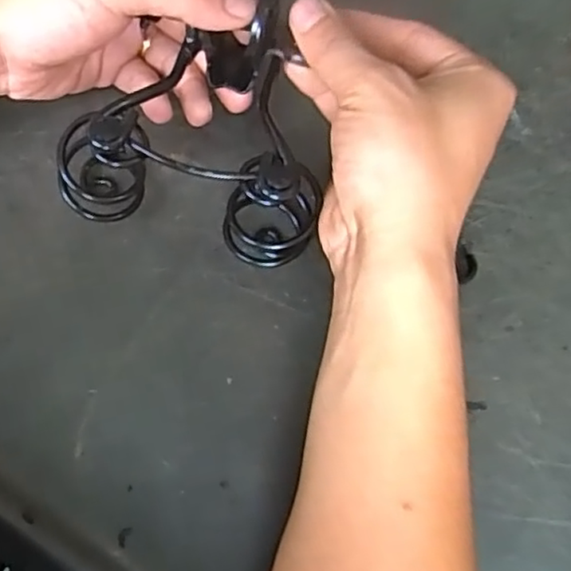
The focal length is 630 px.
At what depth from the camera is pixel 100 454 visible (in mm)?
295

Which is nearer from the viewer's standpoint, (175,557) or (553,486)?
(175,557)

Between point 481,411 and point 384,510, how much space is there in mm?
118

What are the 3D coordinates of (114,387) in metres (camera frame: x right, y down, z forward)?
(-0.087, 0.052, 0.307)

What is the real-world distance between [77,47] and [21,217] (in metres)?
0.098

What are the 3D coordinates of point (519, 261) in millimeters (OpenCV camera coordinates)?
(120, -12, 372)

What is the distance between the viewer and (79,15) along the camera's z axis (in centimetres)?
26.9

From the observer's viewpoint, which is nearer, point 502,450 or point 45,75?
point 45,75

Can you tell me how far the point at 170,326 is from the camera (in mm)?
321

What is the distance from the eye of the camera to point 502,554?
32.1 centimetres

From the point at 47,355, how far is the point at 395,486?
177 millimetres

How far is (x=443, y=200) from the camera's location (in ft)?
0.862

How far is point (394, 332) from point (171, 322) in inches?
4.80

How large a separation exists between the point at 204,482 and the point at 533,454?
0.163 metres

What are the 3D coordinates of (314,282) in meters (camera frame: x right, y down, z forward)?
(0.012, -0.001, 0.348)

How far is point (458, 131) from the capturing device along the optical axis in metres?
0.269

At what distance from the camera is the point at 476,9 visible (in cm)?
42.1

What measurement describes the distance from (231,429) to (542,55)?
290mm

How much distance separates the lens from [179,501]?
0.969 ft

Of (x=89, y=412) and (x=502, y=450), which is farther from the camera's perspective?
(x=502, y=450)

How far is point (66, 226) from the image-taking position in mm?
329
